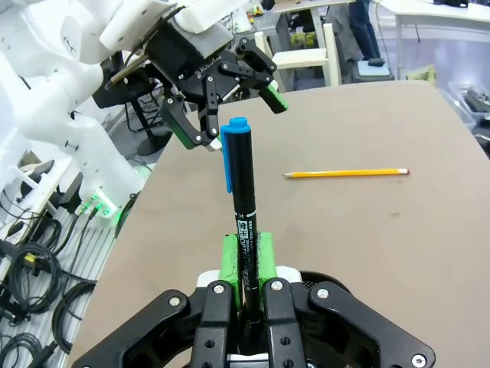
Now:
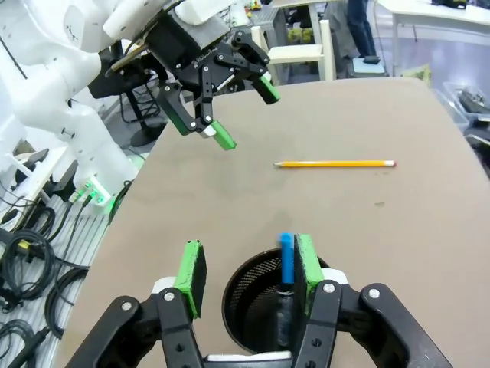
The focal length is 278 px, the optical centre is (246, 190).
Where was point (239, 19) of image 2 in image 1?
[241, 25]
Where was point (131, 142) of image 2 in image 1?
[137, 151]
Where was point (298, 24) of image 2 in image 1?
[301, 28]
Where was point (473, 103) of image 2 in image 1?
[479, 103]
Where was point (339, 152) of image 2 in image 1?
[350, 161]
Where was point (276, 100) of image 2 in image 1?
[285, 109]
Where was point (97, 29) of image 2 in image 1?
[95, 40]
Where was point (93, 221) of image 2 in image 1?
[100, 233]
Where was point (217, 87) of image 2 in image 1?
[223, 98]
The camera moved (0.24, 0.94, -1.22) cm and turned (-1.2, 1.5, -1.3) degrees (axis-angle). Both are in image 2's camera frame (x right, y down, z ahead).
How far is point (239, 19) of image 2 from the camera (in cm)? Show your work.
Same point in image 1: (241, 25)
Lens distortion: too large to triangulate
Depth ≈ 180.1 cm
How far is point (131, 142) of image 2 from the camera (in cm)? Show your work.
Same point in image 1: (137, 151)
Lens distortion: too large to triangulate
Depth ≈ 240.5 cm
